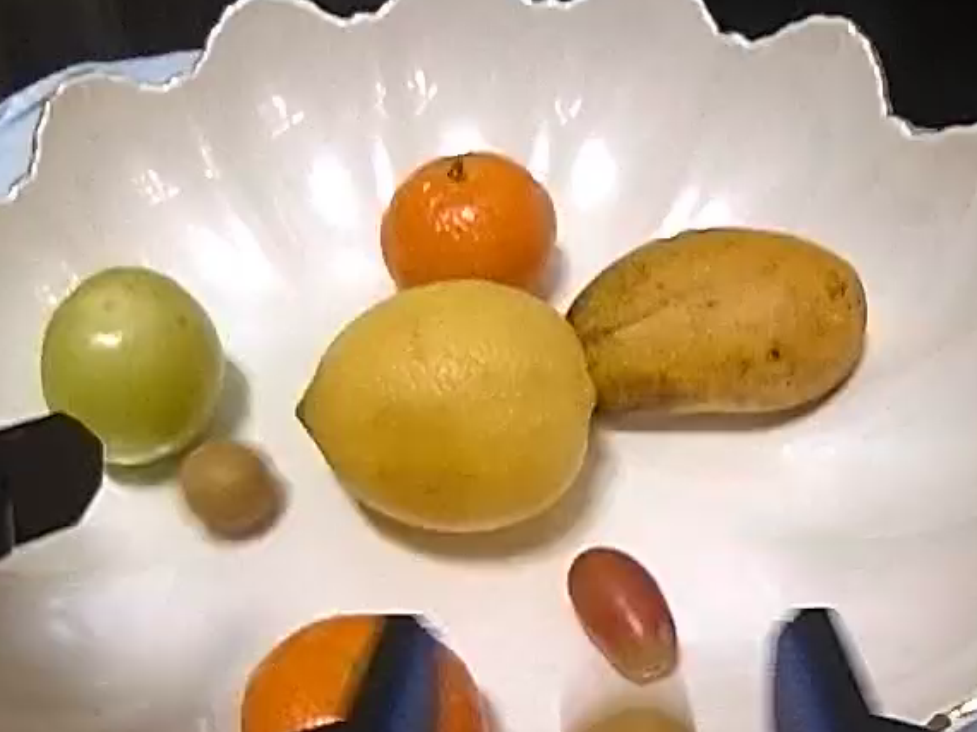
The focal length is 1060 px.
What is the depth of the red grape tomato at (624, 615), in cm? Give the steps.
Physical size ≈ 3.1 cm
Edge pixels: (591, 549), (657, 681)
Size in pixels = √((657 - 591)² + (681 - 549)²) = 148 px
Distance from the camera = focal length · physical size / size in pixels = 1060 · 3.1 / 148 = 22.2 cm
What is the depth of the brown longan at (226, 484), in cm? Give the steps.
Physical size ≈ 2.5 cm
Edge pixels: (195, 453), (269, 527)
Size in pixels = √((269 - 195)² + (527 - 453)²) = 105 px
Distance from the camera = focal length · physical size / size in pixels = 1060 · 2.5 / 105 = 25.2 cm
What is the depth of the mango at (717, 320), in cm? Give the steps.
Physical size ≈ 4.7 cm
Edge pixels: (717, 228), (717, 422)
Size in pixels = 422 - 228 = 194 px
Distance from the camera = focal length · physical size / size in pixels = 1060 · 4.7 / 194 = 25.7 cm
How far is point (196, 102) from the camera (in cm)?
29.2
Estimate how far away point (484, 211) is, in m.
0.27
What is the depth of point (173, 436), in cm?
24.1
